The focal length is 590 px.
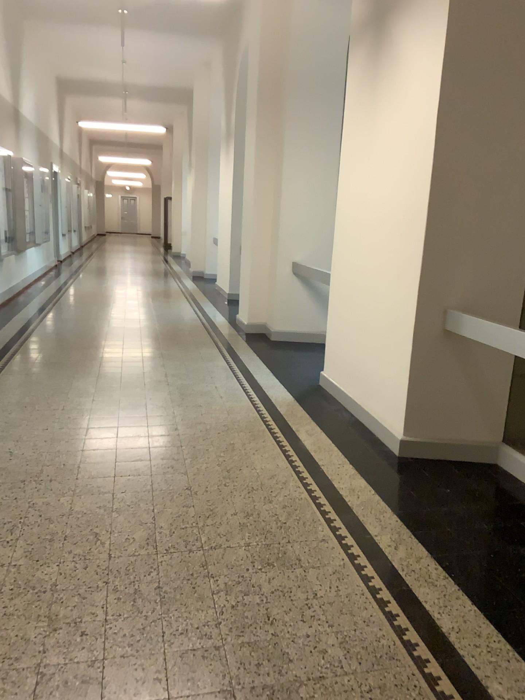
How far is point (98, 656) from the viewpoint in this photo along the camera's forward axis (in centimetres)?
195

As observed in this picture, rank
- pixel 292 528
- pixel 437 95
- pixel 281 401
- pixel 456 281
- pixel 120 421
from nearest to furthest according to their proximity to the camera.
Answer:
pixel 292 528
pixel 437 95
pixel 456 281
pixel 120 421
pixel 281 401

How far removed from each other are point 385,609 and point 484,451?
173cm

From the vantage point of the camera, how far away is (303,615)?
7.18 ft

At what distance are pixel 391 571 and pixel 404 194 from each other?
2.30 meters

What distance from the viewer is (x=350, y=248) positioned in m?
4.55

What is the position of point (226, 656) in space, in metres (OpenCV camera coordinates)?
(-0.12, 1.04, 1.97)

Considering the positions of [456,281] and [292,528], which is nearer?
[292,528]

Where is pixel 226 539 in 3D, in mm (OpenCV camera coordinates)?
(-168, 875, 2686)

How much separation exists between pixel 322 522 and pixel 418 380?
1.20 metres

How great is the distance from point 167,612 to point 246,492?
3.40ft

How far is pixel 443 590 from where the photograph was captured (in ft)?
7.77

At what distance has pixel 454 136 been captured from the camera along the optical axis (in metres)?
3.32

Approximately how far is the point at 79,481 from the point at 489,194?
2814mm

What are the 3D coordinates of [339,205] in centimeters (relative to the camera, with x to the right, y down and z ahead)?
(60, -113, 464)

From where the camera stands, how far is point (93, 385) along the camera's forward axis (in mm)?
4859

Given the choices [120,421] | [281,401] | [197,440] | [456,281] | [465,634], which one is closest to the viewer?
[465,634]

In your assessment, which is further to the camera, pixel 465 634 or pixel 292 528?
pixel 292 528

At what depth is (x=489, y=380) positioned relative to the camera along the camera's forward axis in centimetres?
361

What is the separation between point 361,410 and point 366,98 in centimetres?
232

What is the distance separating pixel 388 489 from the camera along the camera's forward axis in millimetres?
3256

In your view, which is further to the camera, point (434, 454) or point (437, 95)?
point (434, 454)

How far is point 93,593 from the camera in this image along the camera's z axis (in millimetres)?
2262
